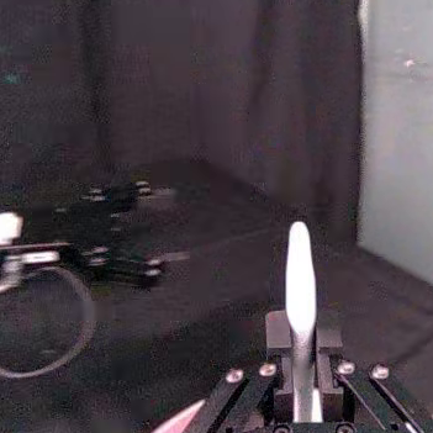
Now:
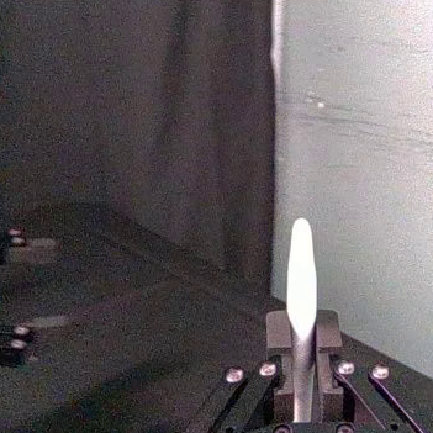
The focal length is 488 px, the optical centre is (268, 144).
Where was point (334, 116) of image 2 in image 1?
[422, 74]
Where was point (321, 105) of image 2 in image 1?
[408, 63]
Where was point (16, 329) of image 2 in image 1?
[151, 261]
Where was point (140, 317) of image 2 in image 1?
[243, 258]
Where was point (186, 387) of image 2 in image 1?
hidden
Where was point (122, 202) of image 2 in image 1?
[220, 157]
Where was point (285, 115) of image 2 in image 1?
[372, 73]
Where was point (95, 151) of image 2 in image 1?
[195, 110]
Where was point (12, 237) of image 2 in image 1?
[140, 187]
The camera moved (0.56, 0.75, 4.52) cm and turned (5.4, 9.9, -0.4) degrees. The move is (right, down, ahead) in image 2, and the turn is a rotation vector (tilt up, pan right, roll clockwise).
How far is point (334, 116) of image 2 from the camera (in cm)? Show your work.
In image 1: (422, 74)
Lens distortion: small
Without the rotation = (422, 74) rotated by (-5.4, -9.9, 0.4) degrees = (333, 123)
Parallax in y = 123 - 116 = 7 px, too small to triangulate
Estimated depth: about 83.6 cm
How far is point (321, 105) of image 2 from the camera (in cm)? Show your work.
In image 1: (408, 63)
Lens distortion: small
Without the rotation = (408, 63) rotated by (-5.4, -9.9, 0.4) degrees = (320, 112)
Parallax in y = 112 - 105 = 7 px, too small to triangulate
Estimated depth: about 85.2 cm
